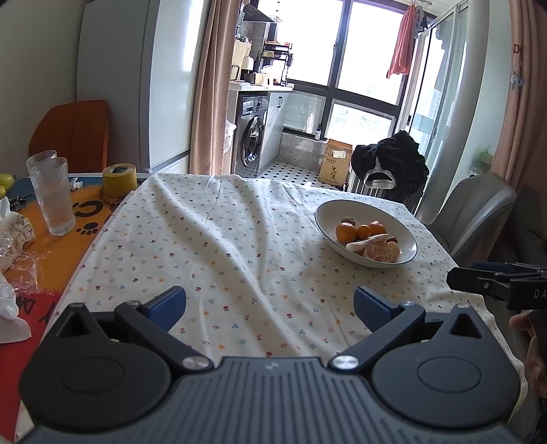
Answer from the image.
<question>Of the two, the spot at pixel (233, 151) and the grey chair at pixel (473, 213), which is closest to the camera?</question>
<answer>the grey chair at pixel (473, 213)</answer>
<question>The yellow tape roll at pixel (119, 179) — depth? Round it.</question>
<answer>46 cm</answer>
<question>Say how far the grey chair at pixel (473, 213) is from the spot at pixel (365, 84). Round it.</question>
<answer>204 cm</answer>
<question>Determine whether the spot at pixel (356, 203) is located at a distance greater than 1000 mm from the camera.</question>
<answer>no</answer>
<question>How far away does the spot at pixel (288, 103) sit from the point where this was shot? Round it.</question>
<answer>276 cm</answer>
